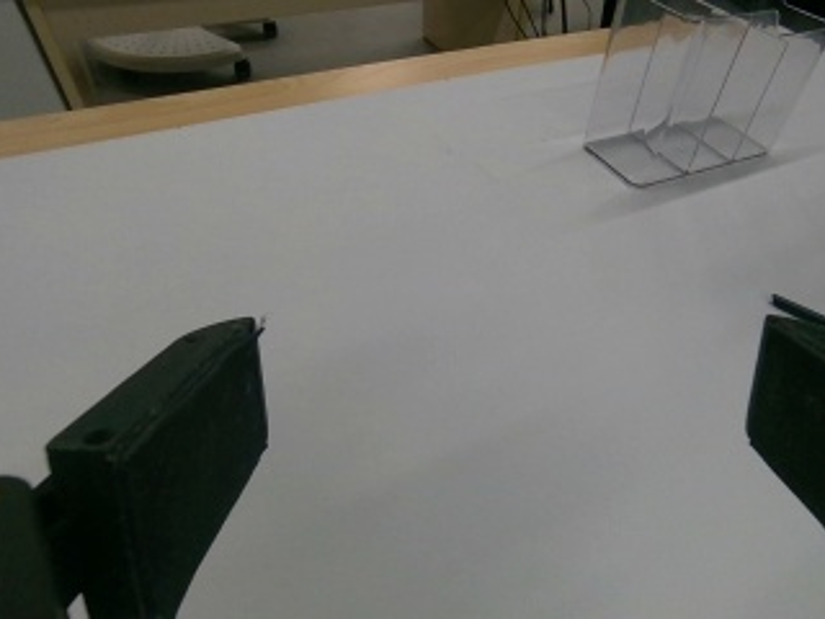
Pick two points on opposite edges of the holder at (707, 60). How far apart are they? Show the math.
Real size ~ 13.1 cm
Edges: (596, 92), (797, 92)
Size in pixels = 797 - 596 = 201 px
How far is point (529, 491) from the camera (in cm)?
20.3
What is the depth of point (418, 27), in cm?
210.1
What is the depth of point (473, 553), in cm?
18.6
